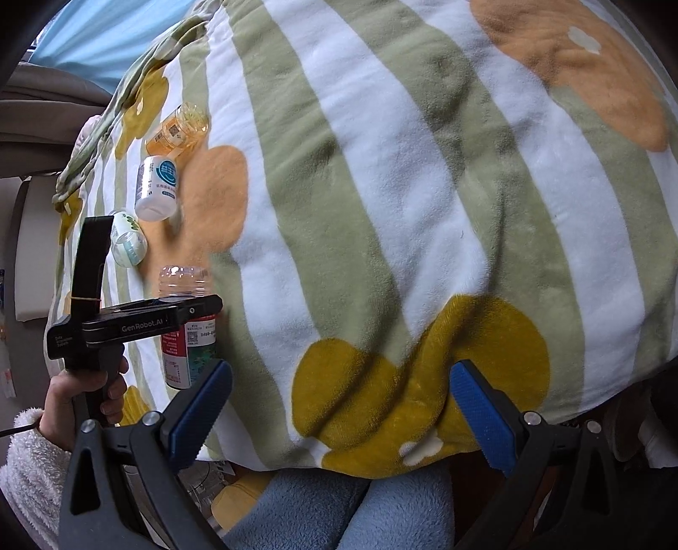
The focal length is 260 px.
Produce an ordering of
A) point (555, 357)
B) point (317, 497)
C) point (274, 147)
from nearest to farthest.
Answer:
point (555, 357)
point (274, 147)
point (317, 497)

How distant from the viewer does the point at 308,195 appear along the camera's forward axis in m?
0.204

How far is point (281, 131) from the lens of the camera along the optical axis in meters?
0.220

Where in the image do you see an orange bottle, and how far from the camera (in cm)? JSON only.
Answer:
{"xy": [177, 130], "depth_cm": 24.7}

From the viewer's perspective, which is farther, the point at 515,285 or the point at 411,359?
the point at 411,359

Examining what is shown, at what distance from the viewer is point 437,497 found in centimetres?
22.7

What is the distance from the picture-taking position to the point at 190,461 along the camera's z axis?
6.1 centimetres

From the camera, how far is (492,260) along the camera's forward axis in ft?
0.481

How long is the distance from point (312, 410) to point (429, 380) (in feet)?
0.342

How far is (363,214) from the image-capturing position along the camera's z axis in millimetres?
180

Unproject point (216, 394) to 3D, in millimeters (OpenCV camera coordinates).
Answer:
(-51, 49, 91)

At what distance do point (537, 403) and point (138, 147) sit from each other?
705 millimetres

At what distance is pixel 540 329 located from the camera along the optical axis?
0.460 feet

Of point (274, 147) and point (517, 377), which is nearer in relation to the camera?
point (517, 377)

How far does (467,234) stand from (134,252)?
16.61 inches

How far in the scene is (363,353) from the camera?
0.587 feet

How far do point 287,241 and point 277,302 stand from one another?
0.169 feet

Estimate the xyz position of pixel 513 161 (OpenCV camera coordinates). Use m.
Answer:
(0.132, -0.089, 0.152)
